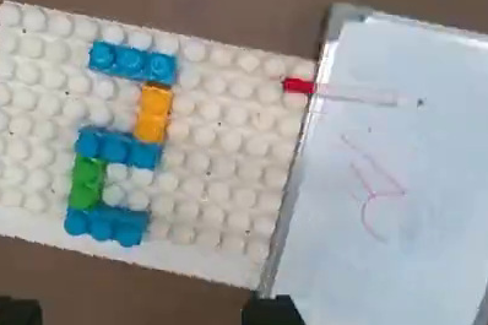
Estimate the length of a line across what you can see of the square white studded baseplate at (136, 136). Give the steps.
True size ≈ 29.6 cm
Edges: (112, 258), (158, 31)
Apparent size = √((158 - 112)² + (258 - 31)²) = 232 px
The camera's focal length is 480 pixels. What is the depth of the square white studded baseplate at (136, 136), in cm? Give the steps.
Depth = focal length · true size / apparent size = 480 · 29.6 / 232 = 61.2 cm
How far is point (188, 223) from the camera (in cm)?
58.8
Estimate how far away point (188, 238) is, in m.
0.588
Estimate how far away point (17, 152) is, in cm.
58.3
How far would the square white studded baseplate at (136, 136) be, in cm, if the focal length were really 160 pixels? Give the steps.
Depth = focal length · true size / apparent size = 160 · 29.6 / 232 = 20.4 cm
